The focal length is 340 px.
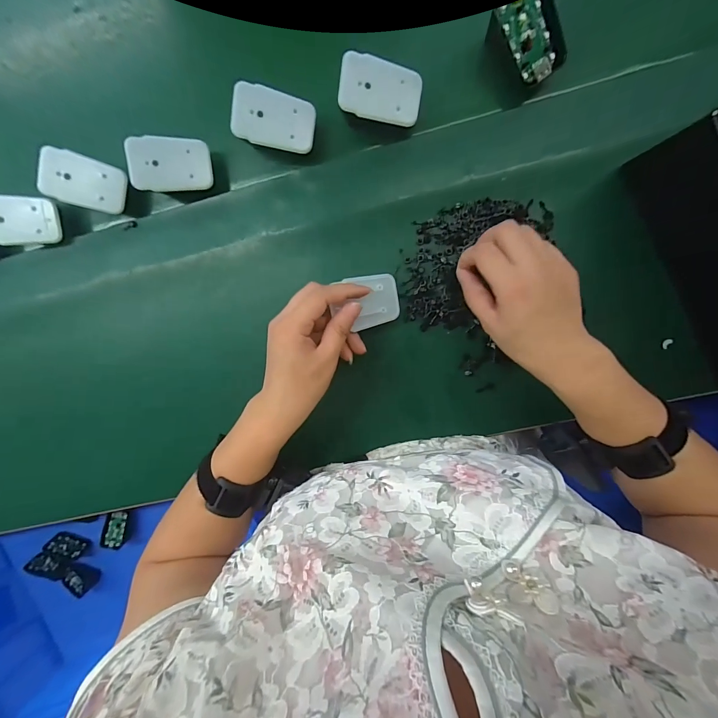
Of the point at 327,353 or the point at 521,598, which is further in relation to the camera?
the point at 327,353

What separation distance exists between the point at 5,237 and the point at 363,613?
44.6 centimetres

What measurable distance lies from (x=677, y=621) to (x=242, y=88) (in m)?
0.441

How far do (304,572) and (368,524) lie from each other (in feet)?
0.146

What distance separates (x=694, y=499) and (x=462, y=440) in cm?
17.9

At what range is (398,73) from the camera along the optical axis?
283 millimetres

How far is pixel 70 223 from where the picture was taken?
34.9 centimetres

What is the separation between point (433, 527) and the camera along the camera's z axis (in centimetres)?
20.7

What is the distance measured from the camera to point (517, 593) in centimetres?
17.0

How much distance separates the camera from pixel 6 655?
2.043ft

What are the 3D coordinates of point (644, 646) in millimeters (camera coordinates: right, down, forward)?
(127, 128, 152)

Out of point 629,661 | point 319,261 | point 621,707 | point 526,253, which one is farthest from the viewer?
point 319,261

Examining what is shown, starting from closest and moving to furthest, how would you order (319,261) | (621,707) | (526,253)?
(621,707), (526,253), (319,261)

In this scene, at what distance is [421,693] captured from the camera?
0.129 meters

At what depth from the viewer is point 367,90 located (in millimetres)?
282

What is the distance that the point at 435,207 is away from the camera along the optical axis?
321 mm

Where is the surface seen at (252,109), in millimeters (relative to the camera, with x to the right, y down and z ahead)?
(-90, -211, 289)

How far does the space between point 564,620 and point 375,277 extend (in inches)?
10.32

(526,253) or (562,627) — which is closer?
(562,627)

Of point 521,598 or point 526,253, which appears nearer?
point 521,598

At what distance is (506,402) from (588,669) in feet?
0.743

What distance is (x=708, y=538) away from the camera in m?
0.260

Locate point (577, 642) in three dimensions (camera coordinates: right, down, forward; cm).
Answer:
(9.7, 12.6, 15.2)
